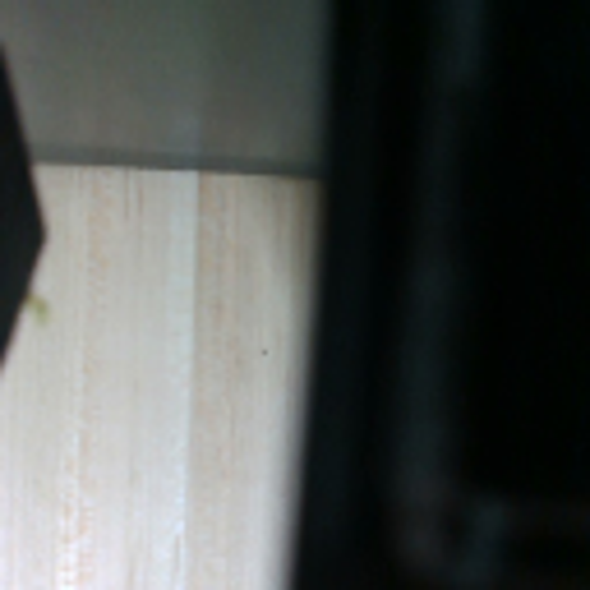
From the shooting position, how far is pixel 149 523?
0.172 metres

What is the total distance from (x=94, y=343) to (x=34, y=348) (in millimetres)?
18

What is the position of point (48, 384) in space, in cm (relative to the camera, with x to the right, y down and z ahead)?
(-7.4, 2.1, 17.3)

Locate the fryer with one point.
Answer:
(463,301)

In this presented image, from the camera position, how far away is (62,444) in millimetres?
173

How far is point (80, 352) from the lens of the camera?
172mm

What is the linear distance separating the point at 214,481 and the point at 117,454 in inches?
1.17

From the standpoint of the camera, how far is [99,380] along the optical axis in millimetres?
172

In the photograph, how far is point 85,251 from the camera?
17.1 centimetres

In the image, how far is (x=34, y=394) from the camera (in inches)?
6.81

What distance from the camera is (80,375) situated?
17.2 centimetres

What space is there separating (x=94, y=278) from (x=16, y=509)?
5.8cm

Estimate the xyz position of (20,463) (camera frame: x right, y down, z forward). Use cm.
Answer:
(-8.3, 3.8, 17.3)

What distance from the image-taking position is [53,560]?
0.173 m
